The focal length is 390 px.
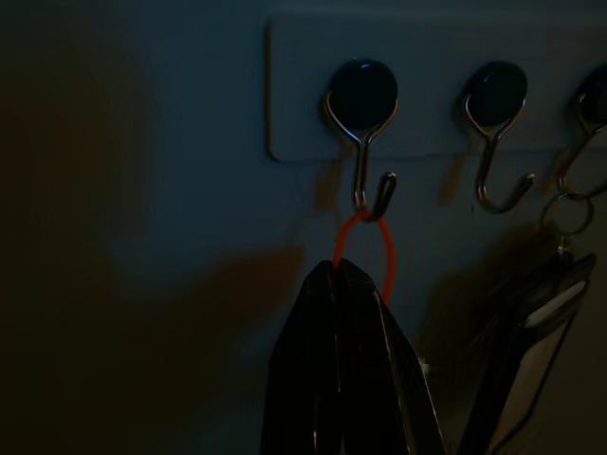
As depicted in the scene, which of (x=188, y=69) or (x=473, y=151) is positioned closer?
(x=188, y=69)

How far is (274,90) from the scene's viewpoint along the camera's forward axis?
10.3cm

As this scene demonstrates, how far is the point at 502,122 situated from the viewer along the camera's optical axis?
12.3 centimetres

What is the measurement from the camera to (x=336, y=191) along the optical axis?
0.406ft

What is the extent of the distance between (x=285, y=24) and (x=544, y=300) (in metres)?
0.136

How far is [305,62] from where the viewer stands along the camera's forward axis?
102 millimetres

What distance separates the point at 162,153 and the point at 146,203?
0.016m

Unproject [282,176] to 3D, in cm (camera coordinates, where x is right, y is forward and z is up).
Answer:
(-0.8, 11.6, 1.5)

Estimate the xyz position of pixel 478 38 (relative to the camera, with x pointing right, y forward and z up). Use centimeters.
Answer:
(5.0, 11.3, 5.5)

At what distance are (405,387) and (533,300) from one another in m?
0.105

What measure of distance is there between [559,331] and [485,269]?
0.141 feet

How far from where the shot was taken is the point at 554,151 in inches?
5.56

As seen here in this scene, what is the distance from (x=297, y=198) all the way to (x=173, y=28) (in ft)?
0.185

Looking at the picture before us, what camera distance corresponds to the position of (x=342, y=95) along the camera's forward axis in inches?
4.17

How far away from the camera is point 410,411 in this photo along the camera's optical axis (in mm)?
66

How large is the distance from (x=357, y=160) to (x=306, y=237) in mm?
30

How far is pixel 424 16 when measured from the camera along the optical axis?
0.106m

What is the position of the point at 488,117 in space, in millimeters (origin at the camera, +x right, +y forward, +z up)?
(57, 121, 35)

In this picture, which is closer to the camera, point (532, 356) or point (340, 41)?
point (340, 41)

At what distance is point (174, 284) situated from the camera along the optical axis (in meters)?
0.123
